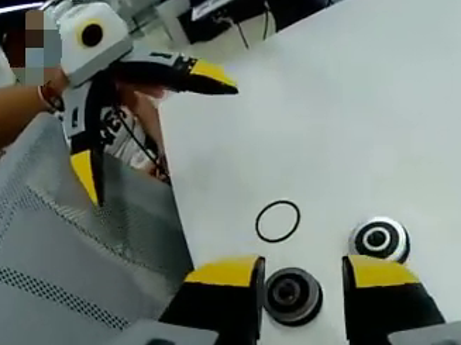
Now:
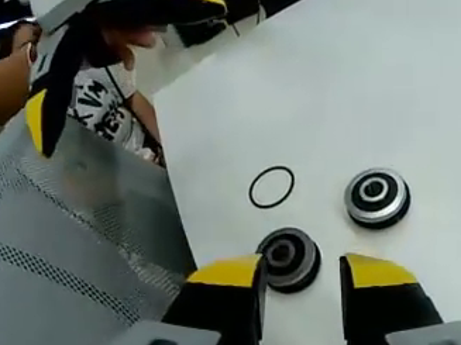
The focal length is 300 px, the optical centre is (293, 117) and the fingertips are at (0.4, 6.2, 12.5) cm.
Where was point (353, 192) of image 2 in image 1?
[356, 240]
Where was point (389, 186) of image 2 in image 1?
[391, 237]
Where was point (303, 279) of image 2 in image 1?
[307, 316]
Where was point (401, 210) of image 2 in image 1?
[401, 258]
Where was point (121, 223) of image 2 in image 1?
[129, 240]
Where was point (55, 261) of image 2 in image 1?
[68, 287]
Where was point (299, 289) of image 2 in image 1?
[302, 323]
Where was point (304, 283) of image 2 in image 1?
[307, 319]
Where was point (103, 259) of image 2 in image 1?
[113, 282]
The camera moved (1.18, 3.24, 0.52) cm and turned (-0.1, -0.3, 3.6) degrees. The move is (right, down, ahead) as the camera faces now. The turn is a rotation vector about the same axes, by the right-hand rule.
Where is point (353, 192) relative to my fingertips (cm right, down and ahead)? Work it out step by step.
In image 1: (356, 240)
Lens distortion: too large to triangulate
Depth ≈ 19.2 cm
Right of the camera ≈ 4.0 cm
Down from the camera ≈ 4.9 cm
Offset = (right, down, depth) - fingertips = (4.0, 4.9, 19.2) - (0.4, 6.2, 12.5) = (3.6, -1.3, 6.7) cm
Would closing now pinch that exact spot? no
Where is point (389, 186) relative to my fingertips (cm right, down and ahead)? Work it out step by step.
In image 1: (391, 237)
Lens distortion: too large to triangulate
Depth ≈ 18.2 cm
Right of the camera ≈ 6.2 cm
Down from the camera ≈ 4.4 cm
Offset = (right, down, depth) - fingertips = (6.2, 4.4, 18.2) - (0.4, 6.2, 12.5) = (5.8, -1.8, 5.7) cm
Would closing now pinch that exact spot? no
